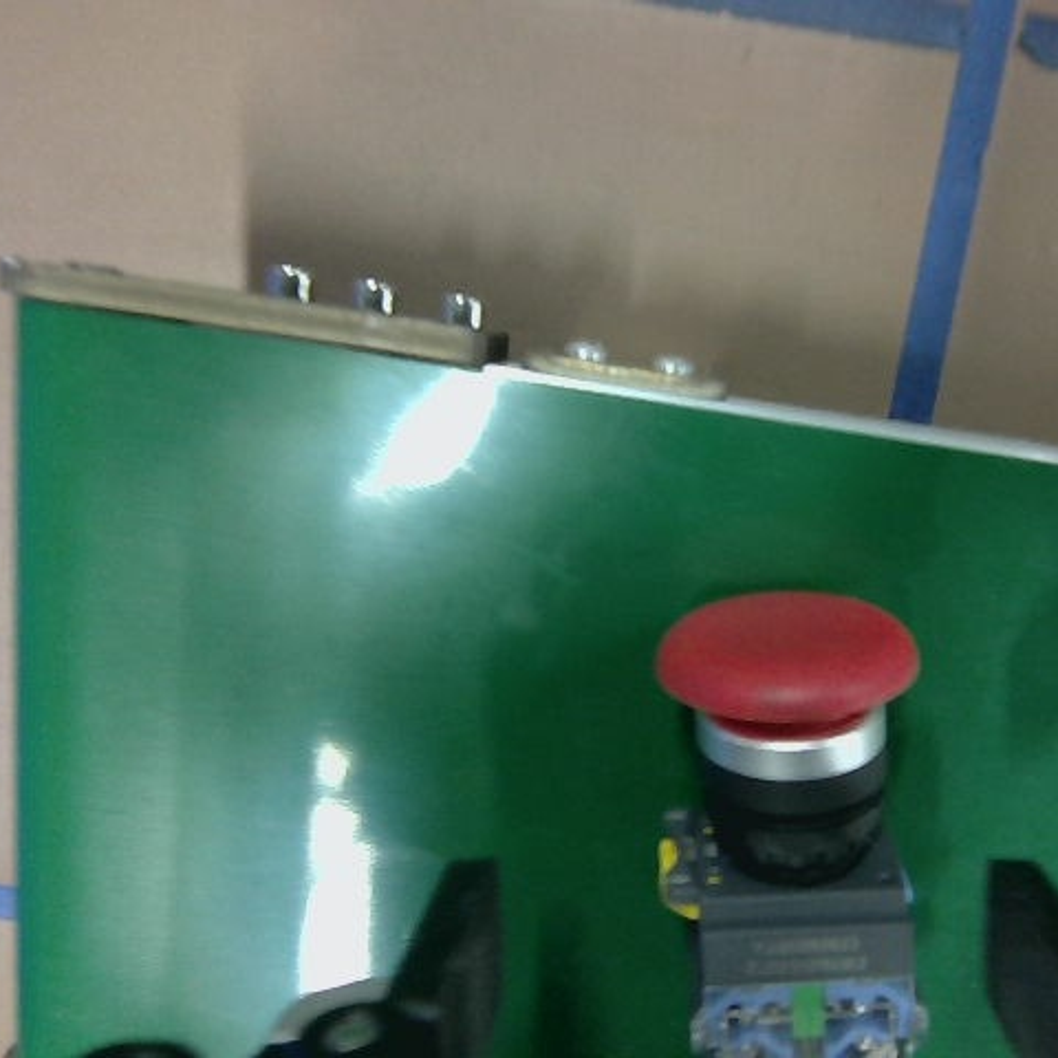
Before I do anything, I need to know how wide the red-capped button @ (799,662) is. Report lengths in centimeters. about 2.5 centimeters
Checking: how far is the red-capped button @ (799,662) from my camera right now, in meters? about 0.164 meters
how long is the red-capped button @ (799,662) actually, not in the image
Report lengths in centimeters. about 4.4 centimeters
